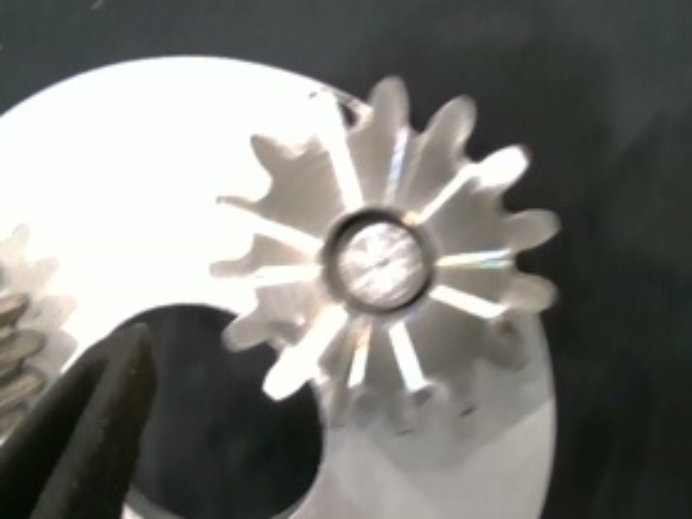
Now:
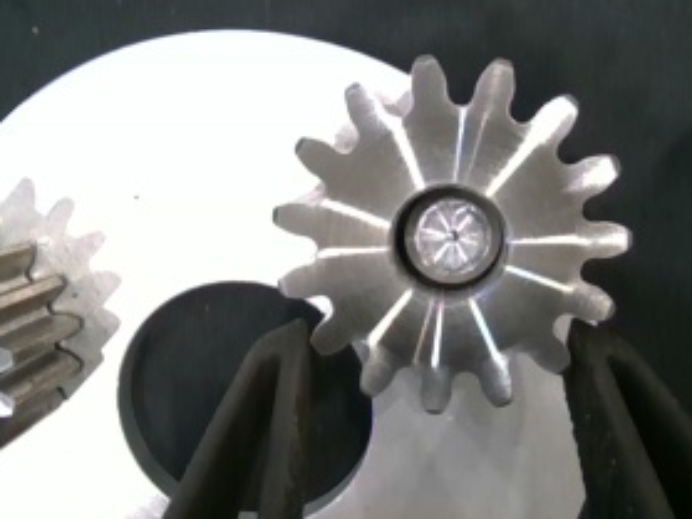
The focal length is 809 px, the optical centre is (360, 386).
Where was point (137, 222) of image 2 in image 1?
[93, 238]
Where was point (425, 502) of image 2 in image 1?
[381, 514]
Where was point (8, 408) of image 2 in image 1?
out of view
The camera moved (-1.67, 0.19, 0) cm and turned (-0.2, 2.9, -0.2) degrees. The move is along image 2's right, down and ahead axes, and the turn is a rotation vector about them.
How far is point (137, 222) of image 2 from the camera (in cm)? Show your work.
Match in image 1: (93, 238)
Lens distortion: small
Without the rotation = (93, 238) rotated by (0.2, -2.9, 0.2) degrees = (47, 231)
Disparity in x = 47 - 137 = -90 px
Pixels from centre = 47 - 360 = -313 px
Depth = (focal length * move right - pixels from centre * move ahead) / disparity = (809 * (-1.67) - (-313) * 0) / (-90) = (-1351.03 - 0) / (-90) = -1351.03 / (-90) = 15.0 cm
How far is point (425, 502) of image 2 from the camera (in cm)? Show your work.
Match in image 1: (381, 514)
Lens distortion: small
Without the rotation = (381, 514) rotated by (0.2, -2.9, 0.2) degrees = (340, 511)
Disparity in x = 340 - 425 = -85 px
Pixels from centre = 340 - 360 = -20 px
Depth = (focal length * move right - pixels from centre * move ahead) / disparity = (809 * (-1.67) - (-20) * 0) / (-85) = (-1351.03 - 0) / (-85) = -1351.03 / (-85) = 15.9 cm
